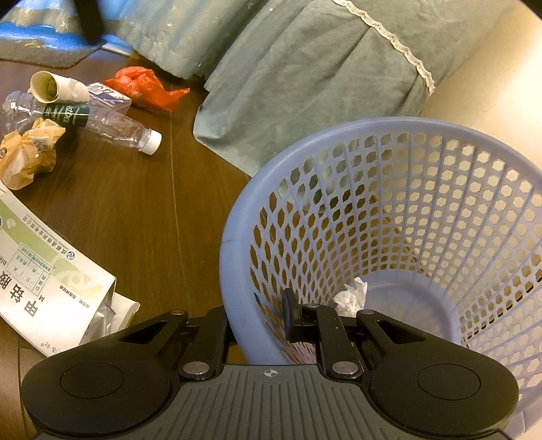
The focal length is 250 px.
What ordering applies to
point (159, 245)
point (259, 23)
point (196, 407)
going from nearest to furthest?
point (196, 407), point (159, 245), point (259, 23)

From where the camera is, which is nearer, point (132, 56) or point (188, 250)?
point (188, 250)

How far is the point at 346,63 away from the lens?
13.18 inches

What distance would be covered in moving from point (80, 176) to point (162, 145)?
0.163m

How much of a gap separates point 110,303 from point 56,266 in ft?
0.152

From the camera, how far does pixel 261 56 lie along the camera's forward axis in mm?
385

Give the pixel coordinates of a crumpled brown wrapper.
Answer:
(29, 156)

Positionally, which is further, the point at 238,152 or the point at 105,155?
the point at 238,152

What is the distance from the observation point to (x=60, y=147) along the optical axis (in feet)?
0.729

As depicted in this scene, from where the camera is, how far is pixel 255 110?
1.372ft

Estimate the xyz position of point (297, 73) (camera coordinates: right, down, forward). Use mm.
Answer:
(77, -276, 370)

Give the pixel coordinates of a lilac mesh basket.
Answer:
(237,237)

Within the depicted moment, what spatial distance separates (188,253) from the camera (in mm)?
258

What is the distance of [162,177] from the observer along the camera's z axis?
1.016 ft

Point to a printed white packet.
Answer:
(51,281)

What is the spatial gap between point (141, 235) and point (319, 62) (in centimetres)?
39.4

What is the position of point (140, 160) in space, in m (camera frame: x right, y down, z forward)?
(-0.154, -0.094, 0.304)

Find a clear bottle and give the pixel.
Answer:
(119, 127)

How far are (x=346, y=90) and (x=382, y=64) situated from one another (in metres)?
0.091

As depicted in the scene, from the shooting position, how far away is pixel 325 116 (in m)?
0.382

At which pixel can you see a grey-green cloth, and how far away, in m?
(305, 85), 0.379 m

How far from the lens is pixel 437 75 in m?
0.302

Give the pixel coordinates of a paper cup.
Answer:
[54,88]
